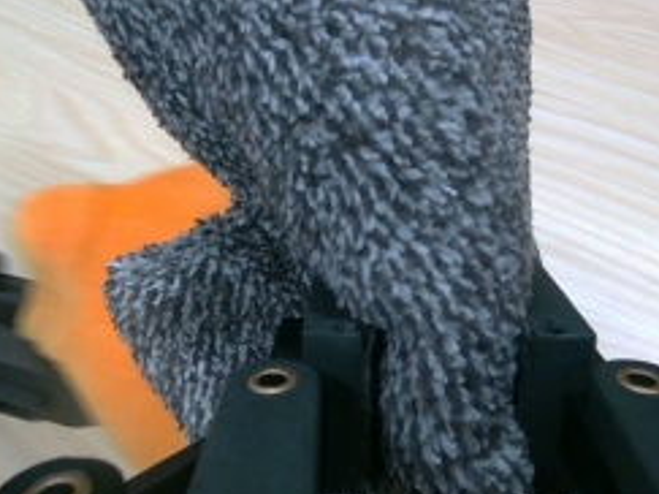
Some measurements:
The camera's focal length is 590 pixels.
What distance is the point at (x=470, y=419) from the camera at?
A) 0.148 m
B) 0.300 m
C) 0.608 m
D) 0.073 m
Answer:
D)
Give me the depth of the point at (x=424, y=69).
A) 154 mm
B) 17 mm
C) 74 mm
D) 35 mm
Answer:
C)
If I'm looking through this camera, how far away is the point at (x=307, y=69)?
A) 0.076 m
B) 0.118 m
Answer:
A)
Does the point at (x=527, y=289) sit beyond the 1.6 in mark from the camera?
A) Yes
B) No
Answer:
A)
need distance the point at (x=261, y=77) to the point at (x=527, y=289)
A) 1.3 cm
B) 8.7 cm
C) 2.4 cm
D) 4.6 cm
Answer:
D)
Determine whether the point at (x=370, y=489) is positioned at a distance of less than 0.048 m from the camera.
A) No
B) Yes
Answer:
A)
